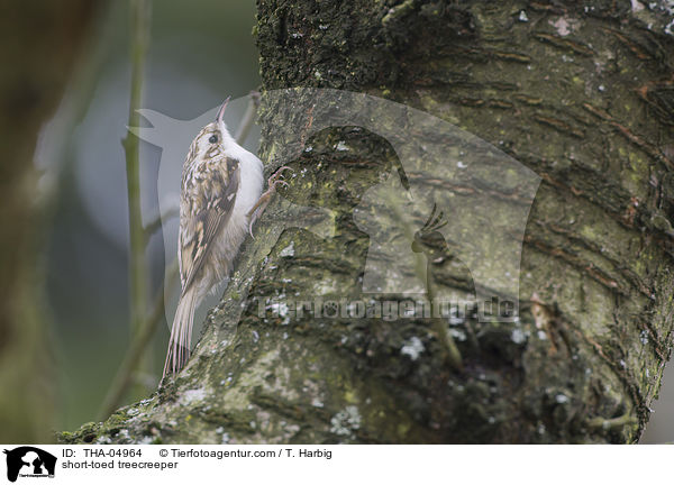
Tell me the actual length of the bird located at 212,221. Reply in plain English.
Answer: About 0.120 m.
how wide is the bird located at 212,221, more than 0.075 m?
Answer: No
Depth to the bird located at 212,221, please. Reply in plain English.
Answer: The bird located at 212,221 sits about 0.399 m away.
